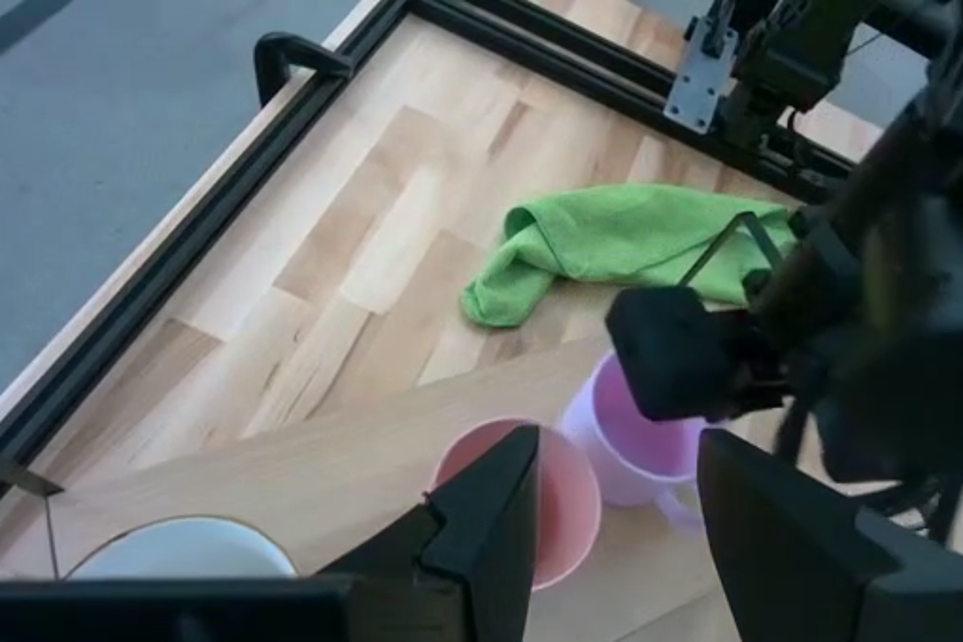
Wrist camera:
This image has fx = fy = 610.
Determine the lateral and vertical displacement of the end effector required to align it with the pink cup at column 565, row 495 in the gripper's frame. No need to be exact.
left: 1 centimeter / down: 13 centimeters
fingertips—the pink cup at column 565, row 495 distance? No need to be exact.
about 22 centimeters
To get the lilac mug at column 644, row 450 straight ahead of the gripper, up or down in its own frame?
down
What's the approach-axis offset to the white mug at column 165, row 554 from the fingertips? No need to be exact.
about 10 centimeters
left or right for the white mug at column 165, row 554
left
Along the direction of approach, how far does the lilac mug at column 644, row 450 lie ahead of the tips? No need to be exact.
about 22 centimeters
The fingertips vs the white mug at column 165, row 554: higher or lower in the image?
higher
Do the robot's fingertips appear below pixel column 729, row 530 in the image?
no
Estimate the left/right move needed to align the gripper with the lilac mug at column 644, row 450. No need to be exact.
right: 4 centimeters
